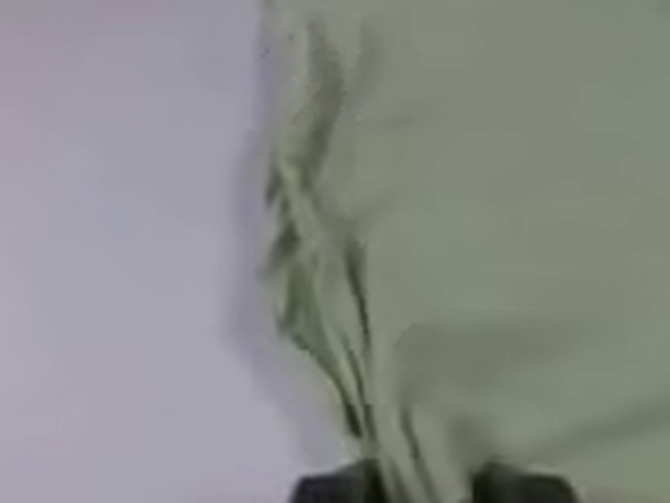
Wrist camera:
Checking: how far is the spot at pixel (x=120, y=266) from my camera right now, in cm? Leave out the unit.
29.8

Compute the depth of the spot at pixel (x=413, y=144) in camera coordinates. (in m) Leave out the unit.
0.339

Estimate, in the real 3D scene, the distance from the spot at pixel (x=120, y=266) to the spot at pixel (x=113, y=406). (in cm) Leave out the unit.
5.6

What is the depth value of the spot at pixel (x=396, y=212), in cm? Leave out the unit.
30.8

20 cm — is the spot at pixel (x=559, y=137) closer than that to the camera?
no

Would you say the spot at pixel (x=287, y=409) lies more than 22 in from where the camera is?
no

